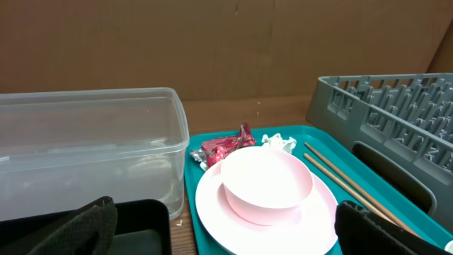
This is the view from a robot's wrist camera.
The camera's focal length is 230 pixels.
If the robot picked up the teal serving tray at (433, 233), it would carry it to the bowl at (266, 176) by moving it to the left in the frame.
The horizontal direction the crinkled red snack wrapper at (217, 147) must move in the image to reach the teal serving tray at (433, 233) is right.
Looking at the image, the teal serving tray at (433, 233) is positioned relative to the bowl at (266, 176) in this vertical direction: down.
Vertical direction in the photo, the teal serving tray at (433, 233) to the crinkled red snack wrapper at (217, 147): up.
